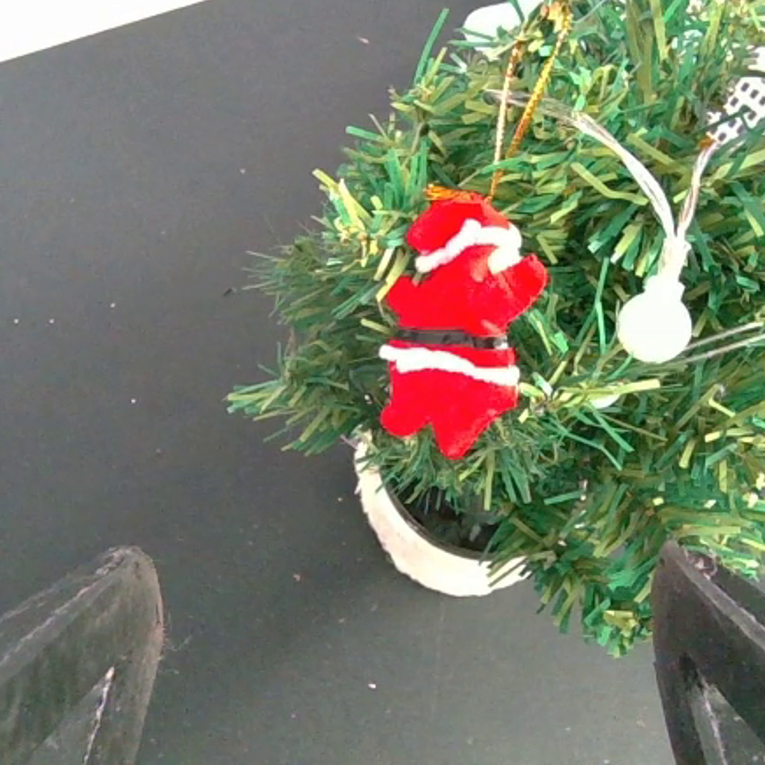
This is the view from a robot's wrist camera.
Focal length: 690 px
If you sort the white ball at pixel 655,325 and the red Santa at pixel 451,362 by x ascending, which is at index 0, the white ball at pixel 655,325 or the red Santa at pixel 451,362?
The red Santa
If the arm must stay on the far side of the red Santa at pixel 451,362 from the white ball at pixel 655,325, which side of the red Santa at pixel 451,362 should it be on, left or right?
Left
